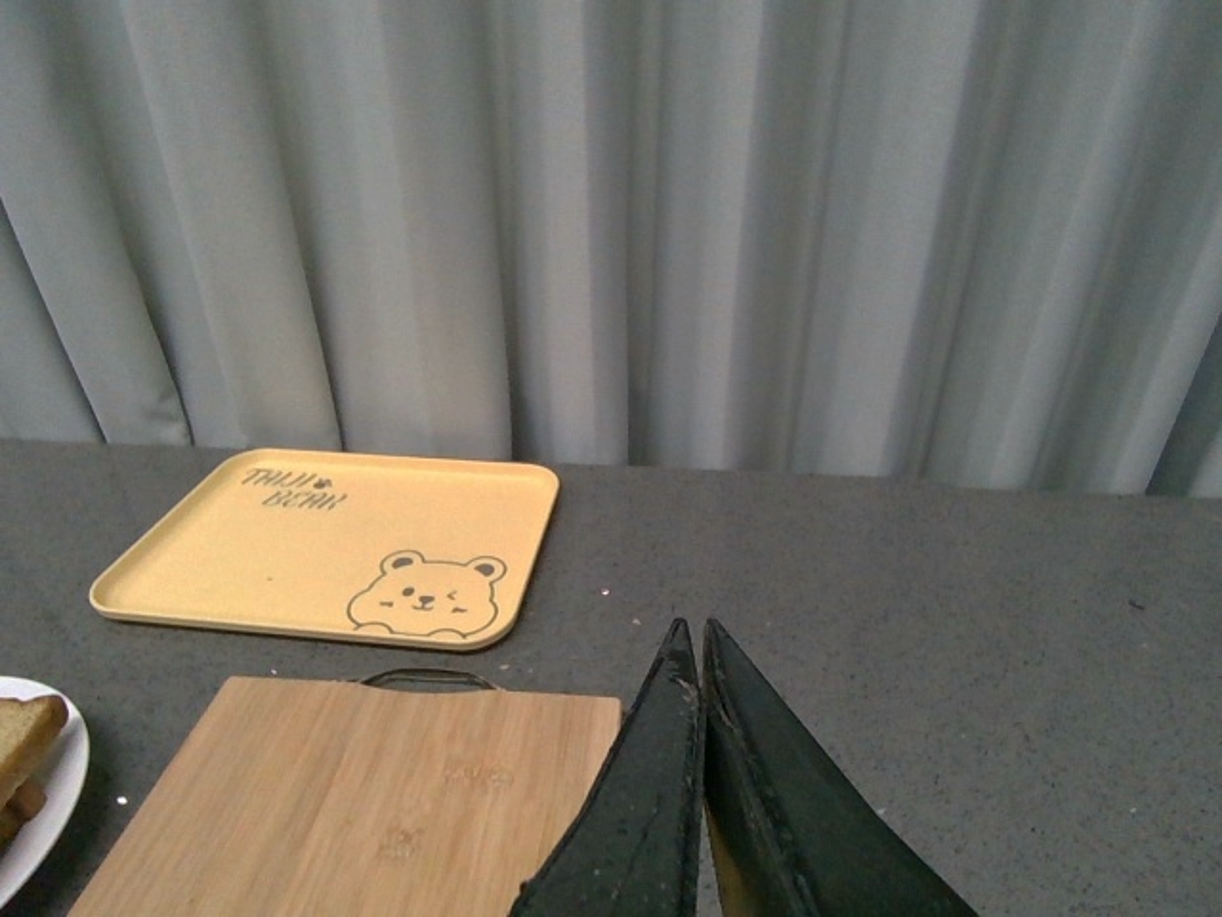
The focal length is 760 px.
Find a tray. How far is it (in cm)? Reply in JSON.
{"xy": [333, 545], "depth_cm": 59.7}
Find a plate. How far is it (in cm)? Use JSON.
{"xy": [62, 774], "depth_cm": 38.4}
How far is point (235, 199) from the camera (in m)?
0.583
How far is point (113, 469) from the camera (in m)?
0.702
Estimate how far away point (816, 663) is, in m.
0.486
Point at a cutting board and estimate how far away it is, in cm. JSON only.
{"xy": [312, 797], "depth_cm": 38.3}
